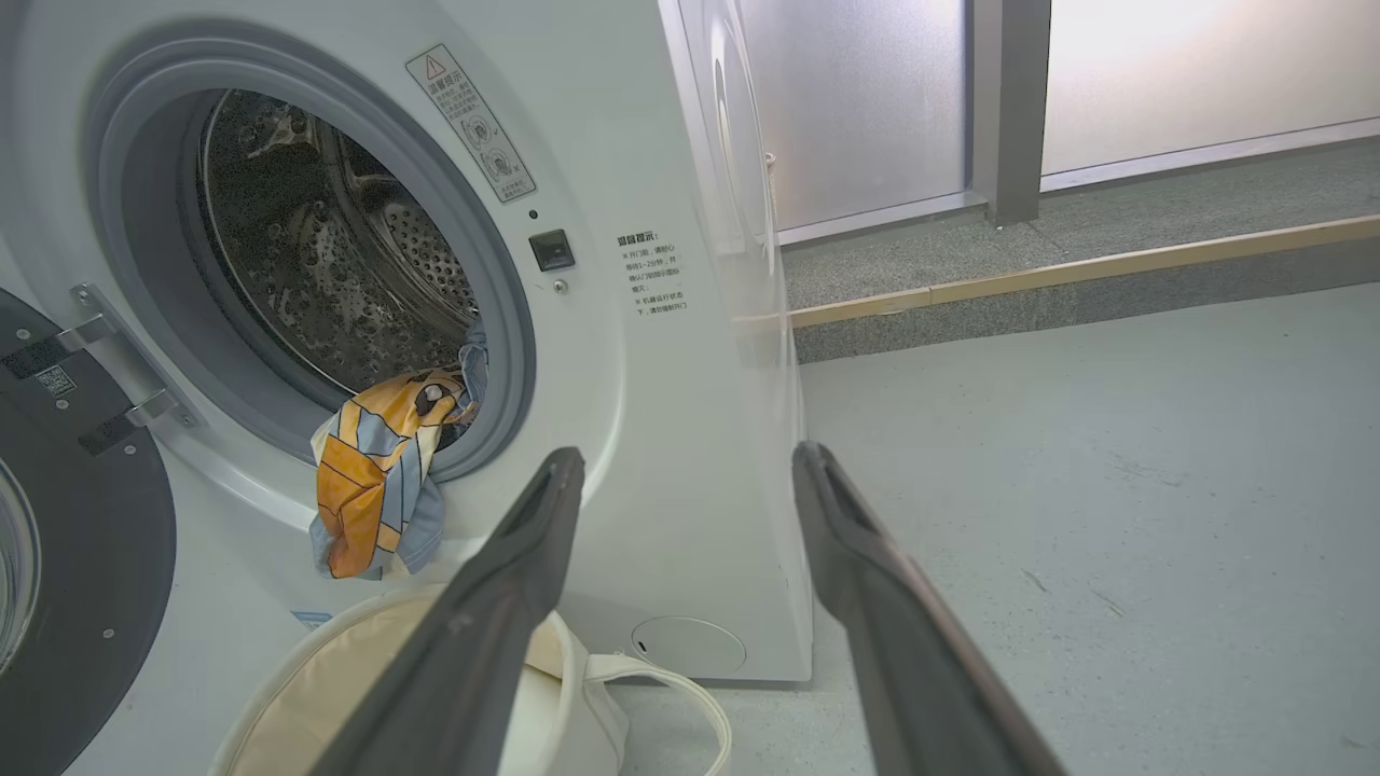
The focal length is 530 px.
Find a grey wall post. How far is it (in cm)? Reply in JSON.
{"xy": [1004, 165], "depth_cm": 104.1}
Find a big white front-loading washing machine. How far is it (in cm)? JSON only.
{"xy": [318, 179], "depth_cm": 58.2}
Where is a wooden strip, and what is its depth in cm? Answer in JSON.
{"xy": [898, 298], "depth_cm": 96.2}
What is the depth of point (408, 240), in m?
0.717
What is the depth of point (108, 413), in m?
0.404
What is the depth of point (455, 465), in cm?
43.9
